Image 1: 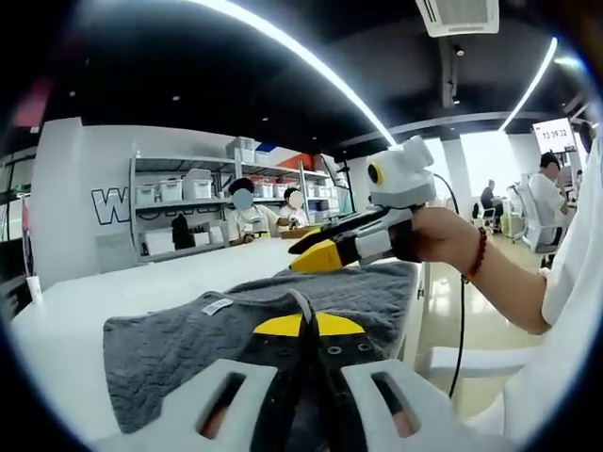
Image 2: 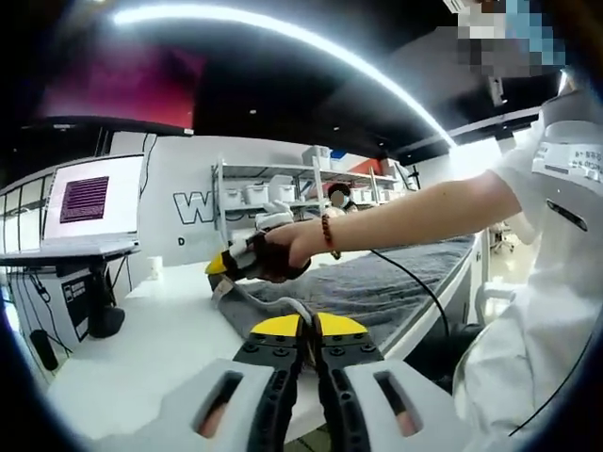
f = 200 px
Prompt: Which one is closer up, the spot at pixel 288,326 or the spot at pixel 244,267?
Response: the spot at pixel 288,326

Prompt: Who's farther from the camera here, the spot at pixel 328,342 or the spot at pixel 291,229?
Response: the spot at pixel 291,229

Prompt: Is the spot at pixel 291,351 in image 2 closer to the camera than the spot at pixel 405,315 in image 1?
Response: yes

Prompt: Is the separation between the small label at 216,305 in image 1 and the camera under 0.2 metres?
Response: no

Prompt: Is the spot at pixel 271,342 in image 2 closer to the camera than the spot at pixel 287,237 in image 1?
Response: yes

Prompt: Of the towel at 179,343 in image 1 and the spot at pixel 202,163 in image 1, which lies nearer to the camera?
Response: the towel at 179,343 in image 1

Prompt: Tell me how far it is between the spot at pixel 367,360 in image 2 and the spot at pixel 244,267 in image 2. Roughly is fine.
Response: about 0.3 metres

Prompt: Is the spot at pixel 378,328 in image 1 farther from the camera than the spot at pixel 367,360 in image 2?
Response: yes

